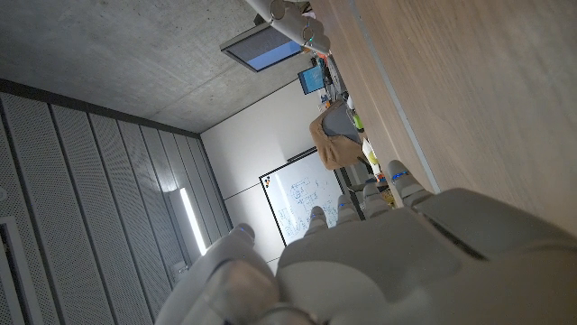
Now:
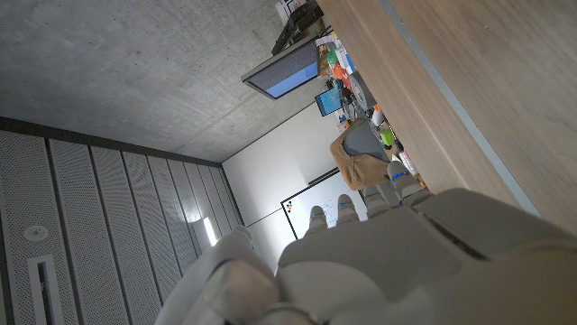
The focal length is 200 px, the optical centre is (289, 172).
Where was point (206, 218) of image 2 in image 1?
[182, 189]
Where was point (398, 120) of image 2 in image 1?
[362, 108]
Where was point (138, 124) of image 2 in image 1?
[106, 84]
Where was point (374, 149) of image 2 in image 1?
[350, 131]
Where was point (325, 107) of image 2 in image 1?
[308, 85]
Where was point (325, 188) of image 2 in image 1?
[304, 166]
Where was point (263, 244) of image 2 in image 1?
[241, 218]
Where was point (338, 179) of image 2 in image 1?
[315, 158]
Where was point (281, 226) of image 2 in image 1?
[259, 200]
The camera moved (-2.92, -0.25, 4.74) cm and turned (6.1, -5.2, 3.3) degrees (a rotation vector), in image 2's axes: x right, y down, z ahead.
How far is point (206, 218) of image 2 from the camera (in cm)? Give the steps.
In image 1: (182, 189)
Lens distortion: small
Without the rotation = (182, 189) rotated by (-6.1, 5.2, -3.3) degrees = (205, 215)
Shift in y = 215 - 218 = -3 px, too small to triangulate
Estimated depth ~ 184.6 cm
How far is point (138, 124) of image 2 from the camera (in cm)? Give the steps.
In image 1: (106, 84)
Lens distortion: small, but non-square pixels can throw off triangulation
Estimated depth ~ 149.6 cm
